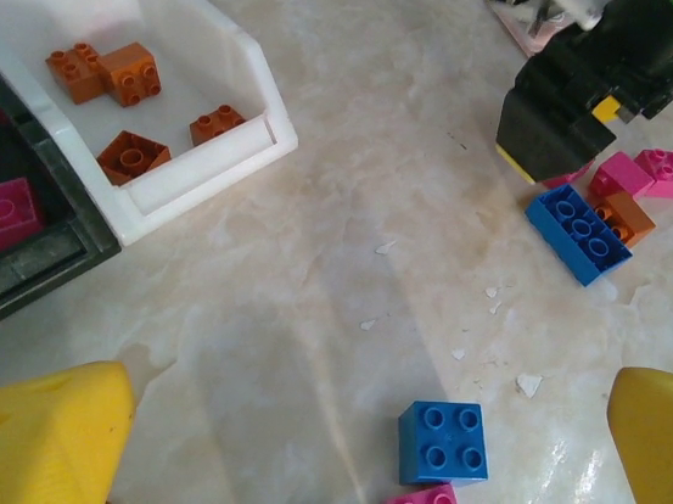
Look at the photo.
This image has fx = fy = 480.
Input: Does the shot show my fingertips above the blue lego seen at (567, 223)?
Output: No.
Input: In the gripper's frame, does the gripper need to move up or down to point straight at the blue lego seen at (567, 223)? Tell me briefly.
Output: It's down.
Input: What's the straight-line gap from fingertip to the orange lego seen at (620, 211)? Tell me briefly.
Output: Looks like 276 mm.
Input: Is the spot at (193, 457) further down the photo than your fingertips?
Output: Yes.
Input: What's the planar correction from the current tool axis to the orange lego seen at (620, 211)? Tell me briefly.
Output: Move 163 mm right and 62 mm down.
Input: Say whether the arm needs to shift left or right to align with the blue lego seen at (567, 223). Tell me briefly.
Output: Confirmed: right.
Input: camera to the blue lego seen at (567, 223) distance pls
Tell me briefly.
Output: It's roughly 316 mm from the lens.
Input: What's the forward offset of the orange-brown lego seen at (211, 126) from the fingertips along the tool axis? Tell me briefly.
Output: 236 mm forward.
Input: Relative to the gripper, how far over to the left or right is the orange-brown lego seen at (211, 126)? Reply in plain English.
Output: 104 mm left to line up with the orange-brown lego seen at (211, 126).
